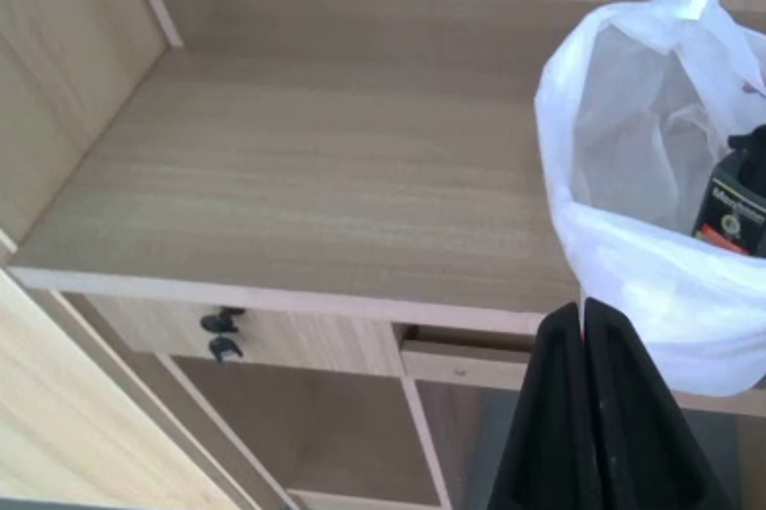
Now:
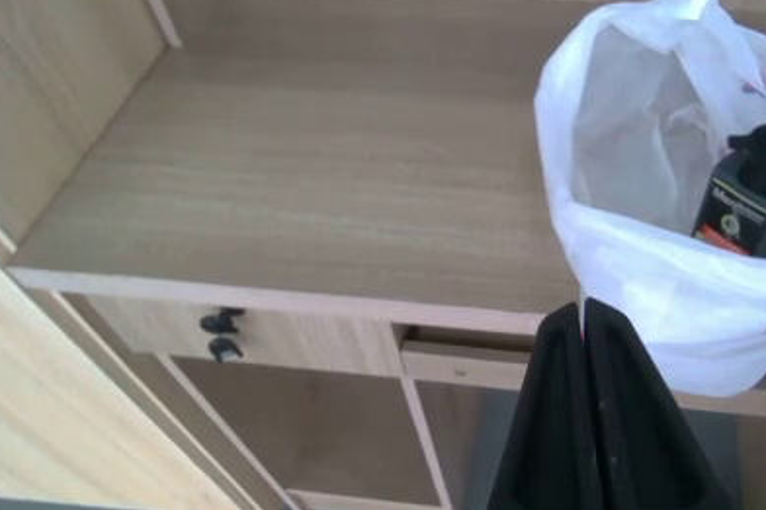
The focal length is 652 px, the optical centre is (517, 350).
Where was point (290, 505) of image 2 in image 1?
[289, 504]
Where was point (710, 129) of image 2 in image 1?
[710, 130]
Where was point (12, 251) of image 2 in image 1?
[13, 250]
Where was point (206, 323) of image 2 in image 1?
[206, 323]
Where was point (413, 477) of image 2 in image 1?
[413, 477]
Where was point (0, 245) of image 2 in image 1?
[1, 244]
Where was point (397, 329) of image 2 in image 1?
[398, 329]
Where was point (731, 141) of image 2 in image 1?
[732, 141]
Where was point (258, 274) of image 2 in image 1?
[259, 274]
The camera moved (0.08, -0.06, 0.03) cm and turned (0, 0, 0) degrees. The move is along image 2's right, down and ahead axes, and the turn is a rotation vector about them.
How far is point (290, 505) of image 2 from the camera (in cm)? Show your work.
Match in image 1: (289, 504)
Lens distortion: small
Corrected for the turn = (289, 504) rotated by (0, 0, 0) degrees = (289, 504)
Disparity in x = 289 - 290 = -1 px, too small to triangulate
Estimated depth ~ 101.4 cm
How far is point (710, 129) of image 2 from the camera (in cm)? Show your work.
Match in image 1: (710, 130)
Lens distortion: small
Corrected for the turn = (710, 130) rotated by (0, 0, 0) degrees = (710, 130)
Disparity in y = 130 - 129 = 1 px, too small to triangulate
Estimated depth ~ 56.9 cm
